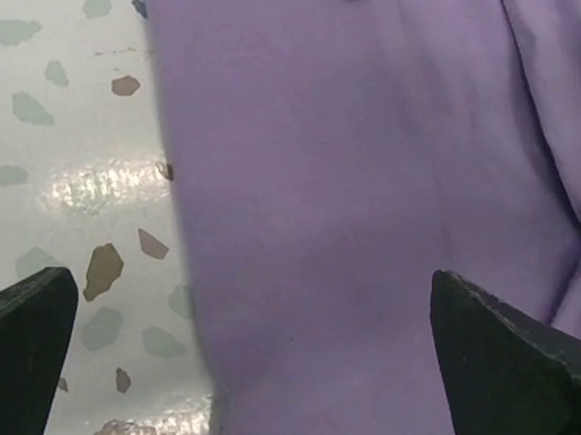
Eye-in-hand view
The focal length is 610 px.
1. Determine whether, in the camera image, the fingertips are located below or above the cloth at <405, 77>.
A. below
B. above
A.
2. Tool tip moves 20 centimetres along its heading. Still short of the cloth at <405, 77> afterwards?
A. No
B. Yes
A.
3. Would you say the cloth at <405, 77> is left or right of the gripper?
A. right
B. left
A.
